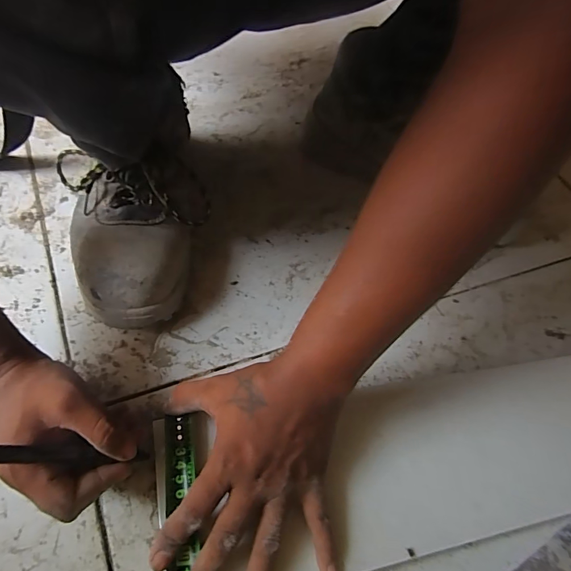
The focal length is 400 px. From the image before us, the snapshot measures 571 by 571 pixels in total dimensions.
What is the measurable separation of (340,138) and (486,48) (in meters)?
0.295

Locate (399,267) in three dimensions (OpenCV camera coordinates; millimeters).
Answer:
(58, -7, 221)

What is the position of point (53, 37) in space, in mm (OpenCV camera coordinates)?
(-103, -107, 180)

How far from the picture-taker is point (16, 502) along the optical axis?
260mm

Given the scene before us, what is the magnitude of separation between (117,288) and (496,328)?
14.08 inches

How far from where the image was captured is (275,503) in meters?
0.250

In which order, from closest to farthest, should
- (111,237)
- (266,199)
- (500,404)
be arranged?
(111,237) → (500,404) → (266,199)

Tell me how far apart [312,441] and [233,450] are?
5.4cm

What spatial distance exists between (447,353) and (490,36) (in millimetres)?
270

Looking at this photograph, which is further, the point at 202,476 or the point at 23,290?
the point at 23,290

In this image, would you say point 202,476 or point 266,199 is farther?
point 266,199

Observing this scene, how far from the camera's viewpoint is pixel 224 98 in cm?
57.6

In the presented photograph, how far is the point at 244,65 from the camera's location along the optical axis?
62.7 centimetres

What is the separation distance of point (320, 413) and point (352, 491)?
3.07 inches

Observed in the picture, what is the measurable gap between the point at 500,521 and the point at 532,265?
0.284 m

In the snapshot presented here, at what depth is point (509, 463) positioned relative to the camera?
0.340 m

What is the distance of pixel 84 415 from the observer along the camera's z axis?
0.231 meters

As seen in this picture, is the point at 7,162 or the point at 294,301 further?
the point at 7,162

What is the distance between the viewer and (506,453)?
0.344 m

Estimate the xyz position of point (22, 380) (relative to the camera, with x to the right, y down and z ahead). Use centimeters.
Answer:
(-16.9, 6.2, 23.7)

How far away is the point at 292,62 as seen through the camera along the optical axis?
25.43 inches

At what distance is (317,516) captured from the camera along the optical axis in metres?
0.263

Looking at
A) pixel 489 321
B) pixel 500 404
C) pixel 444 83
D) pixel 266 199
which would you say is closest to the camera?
pixel 444 83
